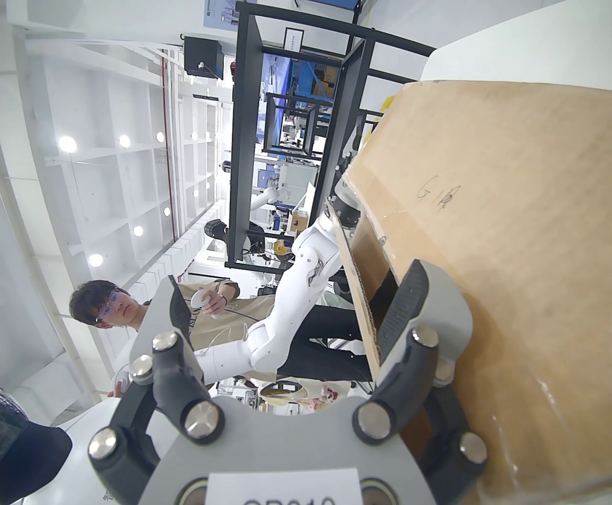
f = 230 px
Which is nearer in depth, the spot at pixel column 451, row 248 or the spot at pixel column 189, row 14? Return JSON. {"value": "spot at pixel column 451, row 248"}
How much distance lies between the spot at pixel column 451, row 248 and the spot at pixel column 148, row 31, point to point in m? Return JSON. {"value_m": 4.152}
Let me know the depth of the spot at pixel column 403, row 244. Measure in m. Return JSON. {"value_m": 0.140}
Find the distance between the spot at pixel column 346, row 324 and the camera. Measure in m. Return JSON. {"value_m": 0.981}
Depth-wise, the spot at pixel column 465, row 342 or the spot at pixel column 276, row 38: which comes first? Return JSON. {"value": "spot at pixel column 465, row 342"}
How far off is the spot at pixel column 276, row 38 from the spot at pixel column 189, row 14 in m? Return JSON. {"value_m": 1.108}
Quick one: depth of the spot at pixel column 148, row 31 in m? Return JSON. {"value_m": 2.585}
